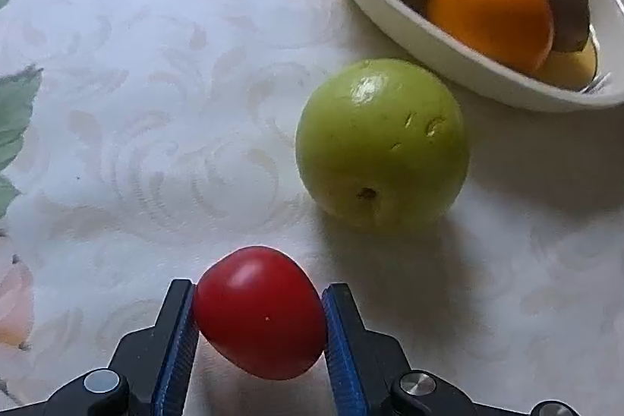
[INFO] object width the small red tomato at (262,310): 3 centimetres
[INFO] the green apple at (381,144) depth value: 12 centimetres
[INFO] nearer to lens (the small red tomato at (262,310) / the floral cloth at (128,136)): the small red tomato
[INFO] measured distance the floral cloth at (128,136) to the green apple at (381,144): 9 centimetres
